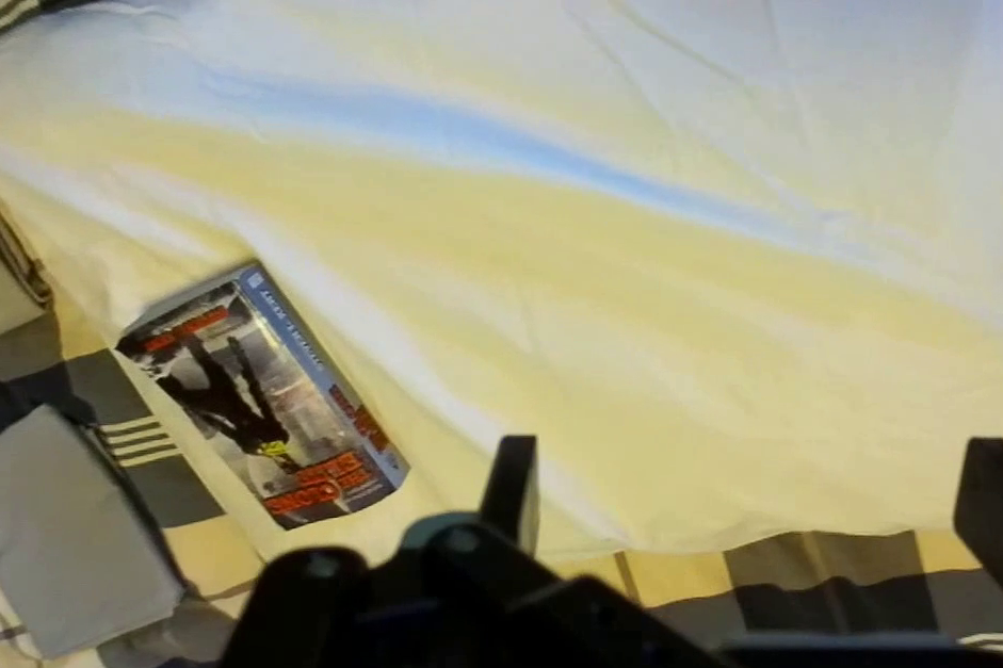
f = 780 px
How long would the book be if I held it up to a ruler? [millimeters] Number only.
172

Would you say the grey cloth at pixel (29, 493) or the book is farther from the camera?
grey cloth

